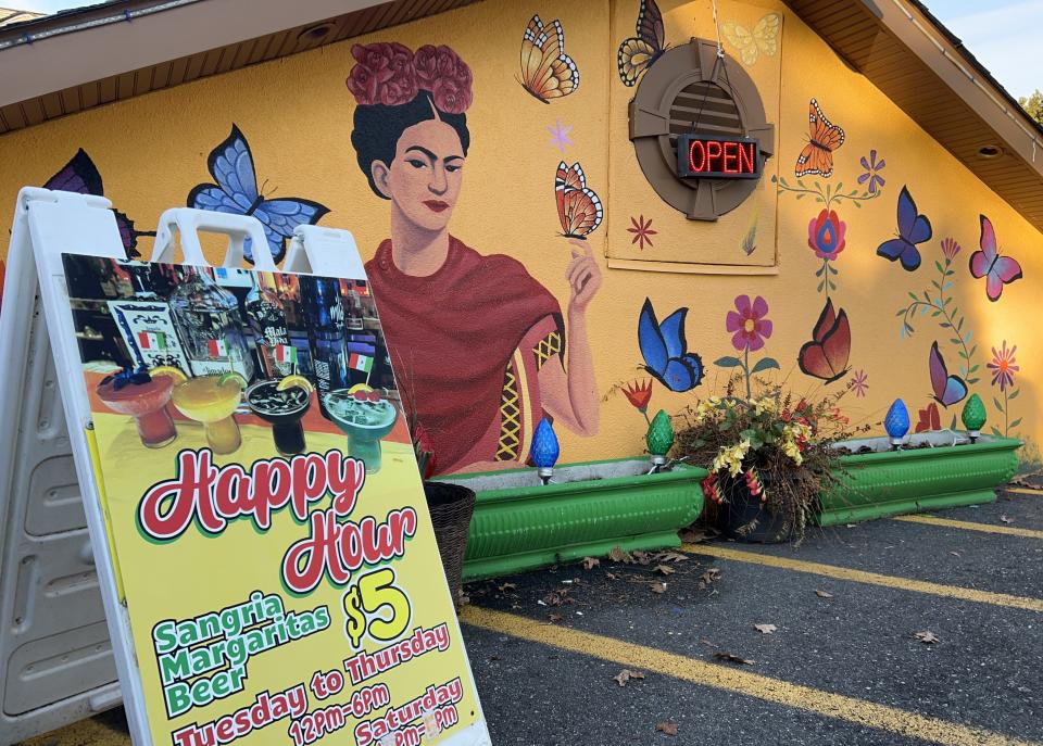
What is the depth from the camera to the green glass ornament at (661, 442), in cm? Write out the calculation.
Edges: (667, 412), (653, 466)
Physical size across the line of sight ≈ 36.5 cm
Size in pixels = √((667 − 653)² + (466 − 412)²) = 56 px
Focal length ≈ 810 px
Depth = focal length × physical size / size in pixels = 810 × 36.5 / 56 = 527.9 cm
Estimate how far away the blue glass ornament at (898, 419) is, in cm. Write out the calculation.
Edges: (894, 400), (899, 446)
Physical size across the line of sight ≈ 35.6 cm
Size in pixels = √((899 − 894)² + (446 − 400)²) = 46 px
Depth = focal length × physical size / size in pixels = 810 × 35.6 / 46 = 626.9 cm
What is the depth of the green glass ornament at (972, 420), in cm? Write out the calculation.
Edges: (974, 393), (974, 441)
Physical size across the line of sight ≈ 39.6 cm
Size in pixels = 441 − 393 = 48 px
Depth = focal length × physical size / size in pixels = 810 × 39.6 / 48 = 668.2 cm
